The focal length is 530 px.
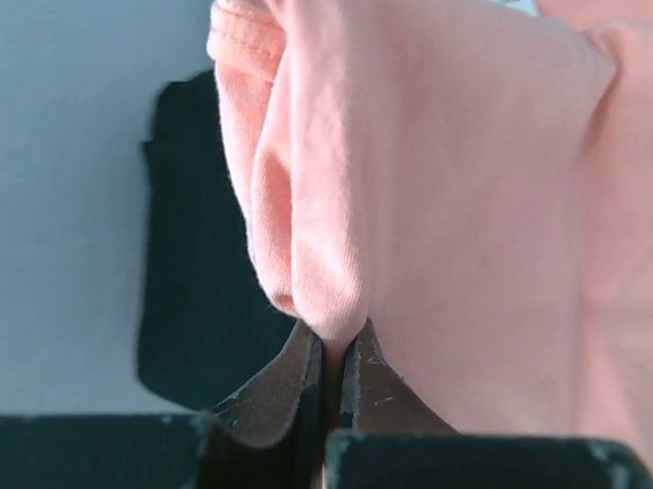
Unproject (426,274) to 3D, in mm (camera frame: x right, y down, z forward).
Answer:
(30, 9, 155)

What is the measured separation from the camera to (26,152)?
0.373 m

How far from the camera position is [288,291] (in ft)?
0.409

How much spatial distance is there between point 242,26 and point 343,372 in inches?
3.24

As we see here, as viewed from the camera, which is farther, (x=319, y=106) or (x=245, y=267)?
(x=245, y=267)

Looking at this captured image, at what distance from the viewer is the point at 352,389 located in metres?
0.090

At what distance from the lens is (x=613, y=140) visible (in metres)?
0.178

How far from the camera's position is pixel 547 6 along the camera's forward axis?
0.709 ft

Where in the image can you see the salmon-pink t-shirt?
(474, 210)

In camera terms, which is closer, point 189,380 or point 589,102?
point 589,102

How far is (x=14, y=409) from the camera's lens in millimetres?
382

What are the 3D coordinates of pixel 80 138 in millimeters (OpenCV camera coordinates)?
(-178, -77, 396)

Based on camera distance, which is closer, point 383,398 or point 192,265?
point 383,398

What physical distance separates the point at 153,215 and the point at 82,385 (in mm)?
147

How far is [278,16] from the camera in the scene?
0.123 m

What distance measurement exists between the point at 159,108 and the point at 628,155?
1.045 feet

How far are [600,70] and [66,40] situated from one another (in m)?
0.356

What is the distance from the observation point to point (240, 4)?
0.124 meters
